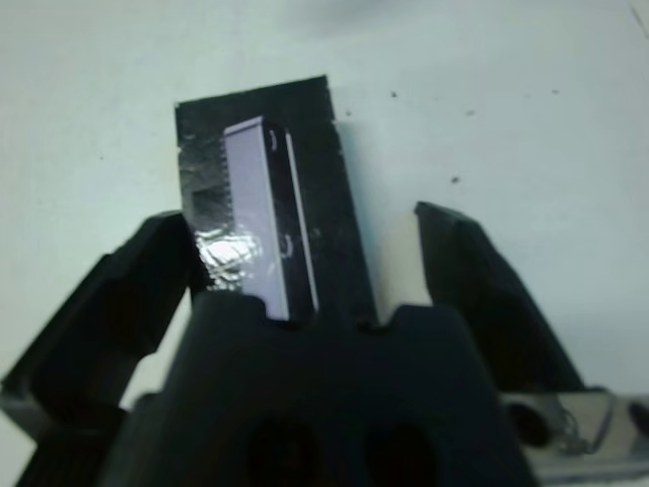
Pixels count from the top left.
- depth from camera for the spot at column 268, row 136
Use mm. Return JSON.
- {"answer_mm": 102}
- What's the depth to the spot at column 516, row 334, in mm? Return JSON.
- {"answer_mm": 67}
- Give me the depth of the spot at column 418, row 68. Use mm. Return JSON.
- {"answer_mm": 119}
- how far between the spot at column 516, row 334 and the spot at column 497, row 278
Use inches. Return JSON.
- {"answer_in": 0.5}
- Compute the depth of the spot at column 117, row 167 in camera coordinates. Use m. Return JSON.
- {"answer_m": 0.123}
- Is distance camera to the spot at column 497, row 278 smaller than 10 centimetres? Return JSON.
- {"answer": true}
